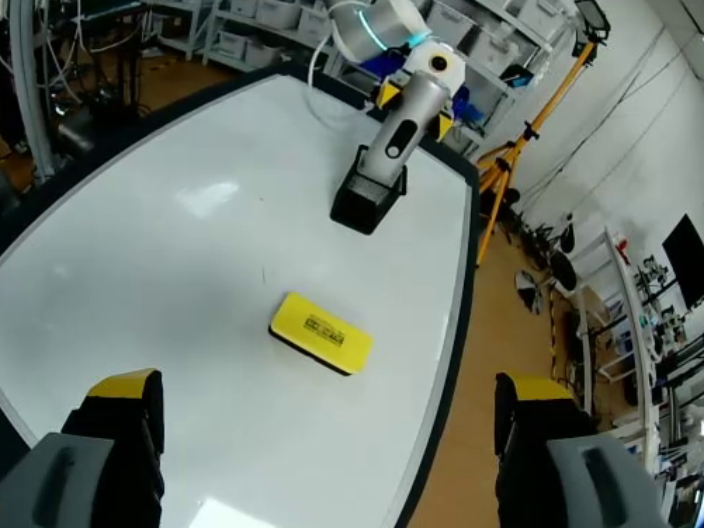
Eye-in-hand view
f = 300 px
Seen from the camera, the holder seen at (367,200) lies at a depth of 0.40m.
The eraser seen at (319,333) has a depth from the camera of 0.31m.
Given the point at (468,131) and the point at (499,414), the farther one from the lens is the point at (468,131).
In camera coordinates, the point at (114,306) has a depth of 0.24m.
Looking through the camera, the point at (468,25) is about 1.24m away.
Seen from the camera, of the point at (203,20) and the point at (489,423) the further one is the point at (203,20).
